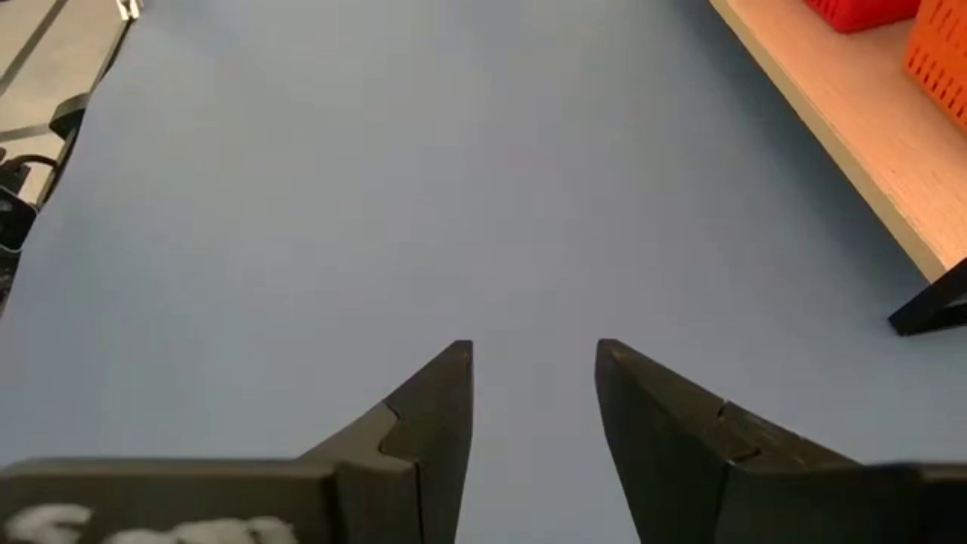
The gripper backs away from the wooden board seen at (895,144) by moving to the left.
the on-screen vertical direction for getting the wooden board seen at (895,144) to the orange basket seen at (934,61) is up
Direction to move the gripper sideways, away from the orange basket seen at (934,61): left.
